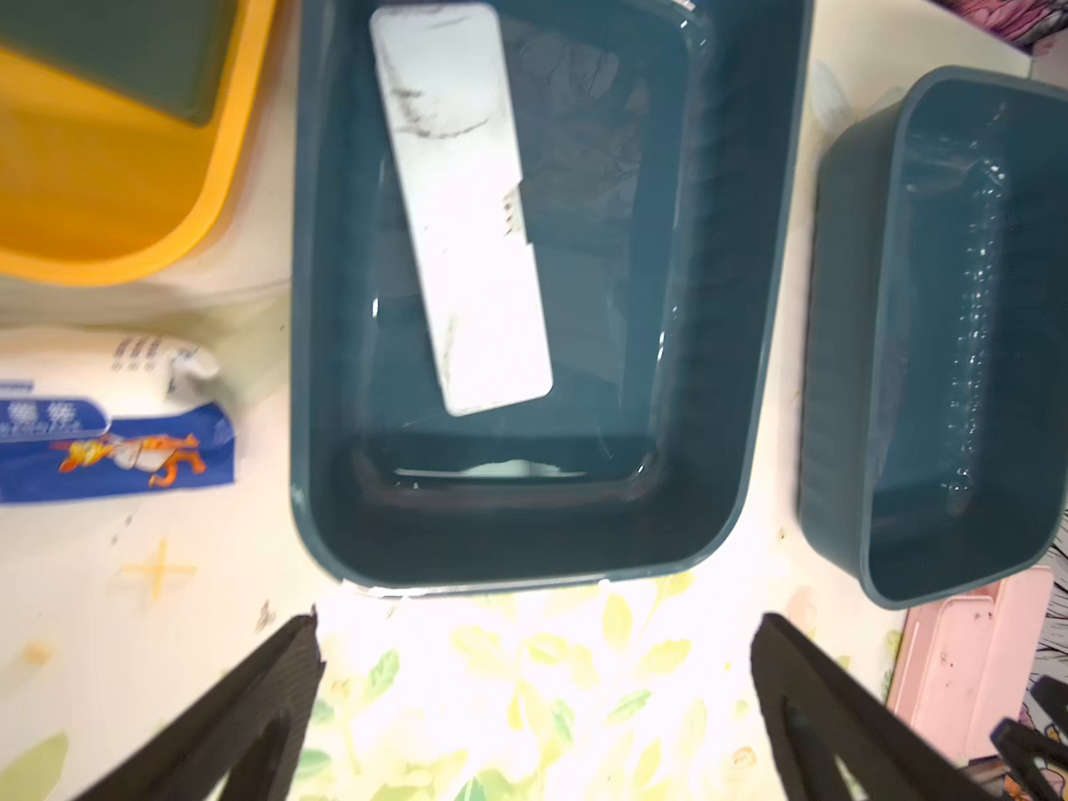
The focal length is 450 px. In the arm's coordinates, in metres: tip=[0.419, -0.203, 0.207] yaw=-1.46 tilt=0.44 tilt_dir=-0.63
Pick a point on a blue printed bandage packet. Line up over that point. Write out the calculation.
Blue printed bandage packet: at (49, 412)
Going straight down, the gripper lands at: (445, 431)
Gap right in the image ~ -0.166 m
Gap up in the image ~ 0.028 m
Image right, in the arm's axes = (cos(yaw), sin(yaw)) = (cos(-1.46), sin(-1.46)) = (0.111, -0.994)
Image up, in the arm's axes = (-sin(yaw), cos(yaw)) = (0.994, 0.111)
Move = gap right * image right + gap up * image up = -0.166 * (0.111, -0.994) + 0.028 * (0.994, 0.111) = (0.009, 0.168) m
New position = tip + move = (0.419, -0.203) + (0.009, 0.168) = (0.428, -0.035) m
Length of the move = sqrt(0.009**2 + 0.168**2) = 0.168 m
Lined up to begin with (within 0.02 m)? 0.168 >= 0.02, so no
